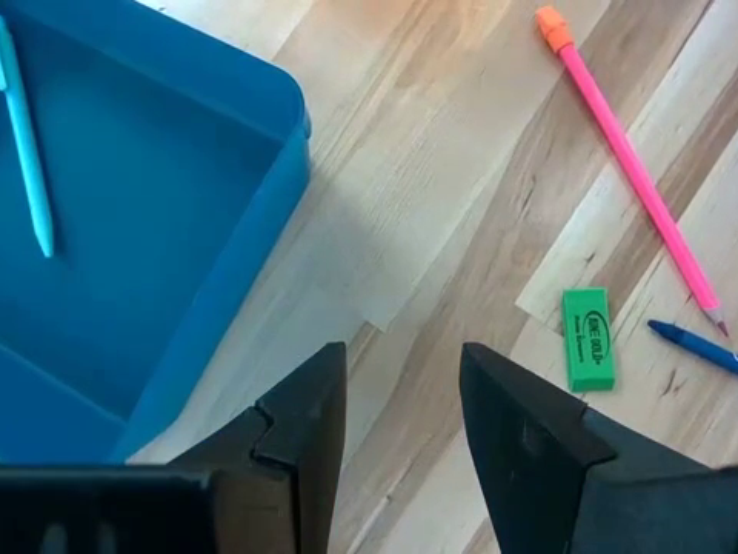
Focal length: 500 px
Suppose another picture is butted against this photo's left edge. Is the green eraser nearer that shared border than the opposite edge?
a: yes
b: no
b
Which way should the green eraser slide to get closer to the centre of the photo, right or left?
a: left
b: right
a
